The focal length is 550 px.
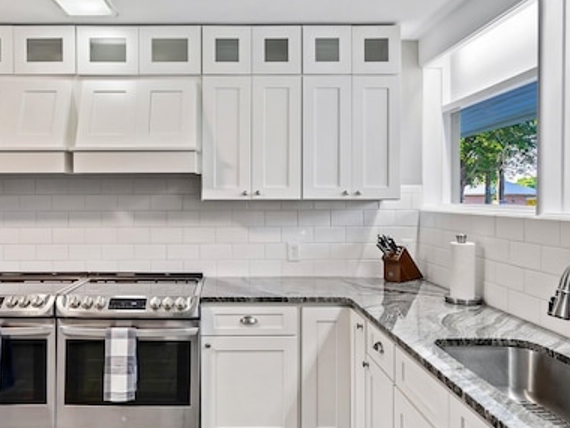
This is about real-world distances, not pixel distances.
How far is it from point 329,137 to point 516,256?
1.28m

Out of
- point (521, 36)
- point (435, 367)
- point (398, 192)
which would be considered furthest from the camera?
point (398, 192)

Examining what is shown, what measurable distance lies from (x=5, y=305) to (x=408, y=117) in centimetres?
268

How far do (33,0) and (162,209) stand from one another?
143 cm

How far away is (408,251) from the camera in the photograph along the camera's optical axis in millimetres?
3681

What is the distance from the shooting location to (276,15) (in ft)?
10.4

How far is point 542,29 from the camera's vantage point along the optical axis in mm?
2377

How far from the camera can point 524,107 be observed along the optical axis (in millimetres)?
2809

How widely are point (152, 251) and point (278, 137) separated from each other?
43.7 inches

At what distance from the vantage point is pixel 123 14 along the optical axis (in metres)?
3.03

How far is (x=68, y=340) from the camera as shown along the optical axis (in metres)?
2.81

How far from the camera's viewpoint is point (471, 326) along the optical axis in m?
2.32

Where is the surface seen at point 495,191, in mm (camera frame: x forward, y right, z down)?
(3113, 1136, -124)

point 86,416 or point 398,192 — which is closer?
point 86,416

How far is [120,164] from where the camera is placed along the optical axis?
3.05 metres

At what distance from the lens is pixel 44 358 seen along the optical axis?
2809 millimetres

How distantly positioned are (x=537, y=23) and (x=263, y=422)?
2.35 m

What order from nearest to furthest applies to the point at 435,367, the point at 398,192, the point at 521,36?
the point at 435,367
the point at 521,36
the point at 398,192

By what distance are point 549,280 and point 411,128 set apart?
5.31 feet

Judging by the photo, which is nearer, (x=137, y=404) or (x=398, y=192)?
(x=137, y=404)

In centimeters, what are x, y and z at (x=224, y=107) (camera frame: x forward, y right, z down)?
(327, -37, -64)

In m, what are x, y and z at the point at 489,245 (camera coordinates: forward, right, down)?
(2.76, 0.98, 0.15)

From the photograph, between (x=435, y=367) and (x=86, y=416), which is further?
(x=86, y=416)
